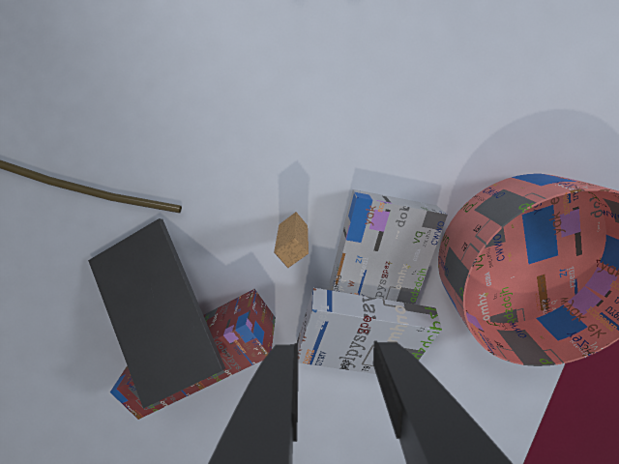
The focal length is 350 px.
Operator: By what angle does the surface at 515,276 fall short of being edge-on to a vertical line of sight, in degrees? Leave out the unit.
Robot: 90
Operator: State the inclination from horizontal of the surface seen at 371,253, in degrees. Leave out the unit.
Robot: 0
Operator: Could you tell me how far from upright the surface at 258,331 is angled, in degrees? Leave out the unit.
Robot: 1
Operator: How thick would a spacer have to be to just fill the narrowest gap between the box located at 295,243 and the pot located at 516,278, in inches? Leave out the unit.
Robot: 4
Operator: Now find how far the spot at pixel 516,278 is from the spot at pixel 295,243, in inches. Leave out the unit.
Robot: 8
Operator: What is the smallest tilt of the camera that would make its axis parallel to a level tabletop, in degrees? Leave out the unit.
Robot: 68
